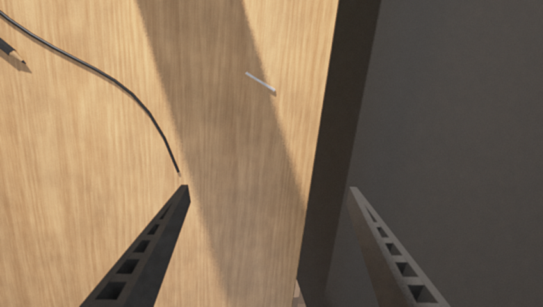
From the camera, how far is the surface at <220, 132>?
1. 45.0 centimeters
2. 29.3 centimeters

2

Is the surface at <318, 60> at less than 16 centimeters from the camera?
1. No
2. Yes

1

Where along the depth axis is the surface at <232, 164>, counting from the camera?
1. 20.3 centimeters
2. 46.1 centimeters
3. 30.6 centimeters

3

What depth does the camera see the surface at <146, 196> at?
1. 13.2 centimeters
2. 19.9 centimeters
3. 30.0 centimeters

3

